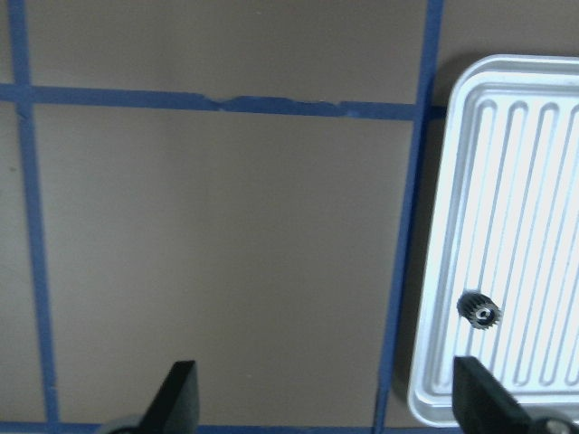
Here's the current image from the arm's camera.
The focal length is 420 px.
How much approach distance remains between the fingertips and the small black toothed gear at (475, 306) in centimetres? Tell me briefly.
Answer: Still 13.6cm.
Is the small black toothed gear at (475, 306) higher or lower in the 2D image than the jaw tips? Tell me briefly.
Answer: In the 2D image, the small black toothed gear at (475, 306) appears higher than the jaw tips.
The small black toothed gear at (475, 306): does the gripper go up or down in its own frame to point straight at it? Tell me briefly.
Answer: Move the gripper down.
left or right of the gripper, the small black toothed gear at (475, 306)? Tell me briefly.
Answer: Looks like right.
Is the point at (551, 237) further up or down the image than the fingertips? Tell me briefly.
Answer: In the image, the point at (551, 237) appears further up.
